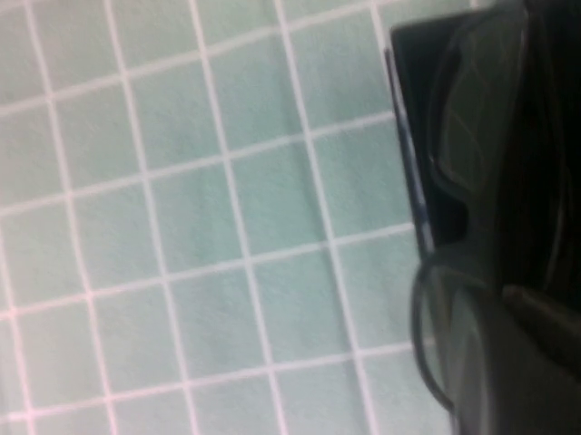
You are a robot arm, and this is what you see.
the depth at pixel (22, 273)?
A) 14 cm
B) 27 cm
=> B) 27 cm
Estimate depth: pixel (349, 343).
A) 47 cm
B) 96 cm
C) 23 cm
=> C) 23 cm
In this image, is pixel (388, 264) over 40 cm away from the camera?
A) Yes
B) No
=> B) No
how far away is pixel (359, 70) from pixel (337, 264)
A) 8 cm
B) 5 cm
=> A) 8 cm
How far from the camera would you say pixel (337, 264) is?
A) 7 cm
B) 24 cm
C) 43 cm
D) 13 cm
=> B) 24 cm
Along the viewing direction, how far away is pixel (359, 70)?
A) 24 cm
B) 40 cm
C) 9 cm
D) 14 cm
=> A) 24 cm
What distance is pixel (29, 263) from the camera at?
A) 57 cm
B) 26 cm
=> B) 26 cm
